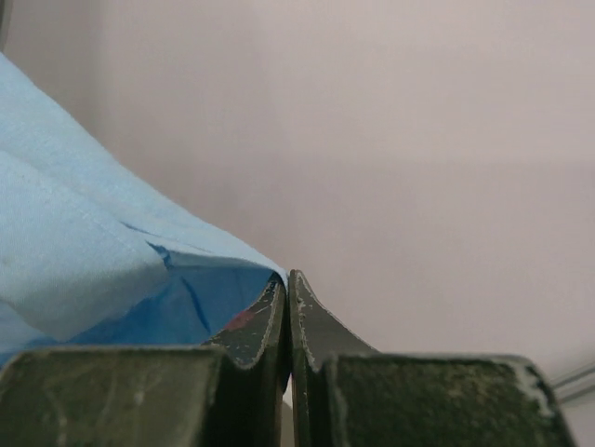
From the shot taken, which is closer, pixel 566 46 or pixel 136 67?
pixel 566 46

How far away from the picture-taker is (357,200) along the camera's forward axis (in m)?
0.606

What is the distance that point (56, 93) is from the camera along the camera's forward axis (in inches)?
29.93

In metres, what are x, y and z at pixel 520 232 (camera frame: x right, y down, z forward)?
(0.327, 0.008, 0.530)

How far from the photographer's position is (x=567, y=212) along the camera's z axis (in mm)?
500

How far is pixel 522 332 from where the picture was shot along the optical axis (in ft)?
1.892

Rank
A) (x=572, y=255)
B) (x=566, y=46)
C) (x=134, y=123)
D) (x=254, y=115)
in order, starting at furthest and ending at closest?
(x=134, y=123) → (x=254, y=115) → (x=572, y=255) → (x=566, y=46)

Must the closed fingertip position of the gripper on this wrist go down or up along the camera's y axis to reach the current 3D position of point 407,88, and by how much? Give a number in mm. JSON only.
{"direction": "up", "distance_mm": 220}

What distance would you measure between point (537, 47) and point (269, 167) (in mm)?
417

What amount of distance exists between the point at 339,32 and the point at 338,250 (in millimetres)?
349

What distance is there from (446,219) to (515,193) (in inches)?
3.93

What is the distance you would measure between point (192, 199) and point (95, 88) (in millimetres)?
295

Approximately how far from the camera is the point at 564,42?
44.3cm

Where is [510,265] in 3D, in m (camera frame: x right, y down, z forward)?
(0.325, 0.060, 0.551)

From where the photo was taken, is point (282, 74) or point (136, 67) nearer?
point (282, 74)

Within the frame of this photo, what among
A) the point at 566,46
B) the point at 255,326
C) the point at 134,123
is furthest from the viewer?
the point at 134,123

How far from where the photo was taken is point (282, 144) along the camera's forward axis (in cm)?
61.9

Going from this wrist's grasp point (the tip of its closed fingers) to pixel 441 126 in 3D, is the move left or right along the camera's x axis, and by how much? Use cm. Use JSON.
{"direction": "right", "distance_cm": 21.1}

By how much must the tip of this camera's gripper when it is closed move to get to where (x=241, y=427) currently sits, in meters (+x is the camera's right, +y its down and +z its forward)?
(-0.003, 0.004, -0.106)

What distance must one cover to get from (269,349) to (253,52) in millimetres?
597

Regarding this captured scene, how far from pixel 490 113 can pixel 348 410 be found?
21.98 inches

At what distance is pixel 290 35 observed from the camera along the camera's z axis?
55.6 centimetres

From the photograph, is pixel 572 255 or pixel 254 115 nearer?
pixel 572 255

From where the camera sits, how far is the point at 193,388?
3.1 centimetres

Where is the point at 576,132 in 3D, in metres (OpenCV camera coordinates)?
(0.362, -0.121, 0.466)

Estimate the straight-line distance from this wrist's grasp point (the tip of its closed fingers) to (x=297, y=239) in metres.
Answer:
0.522

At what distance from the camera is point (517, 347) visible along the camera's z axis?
1.932ft
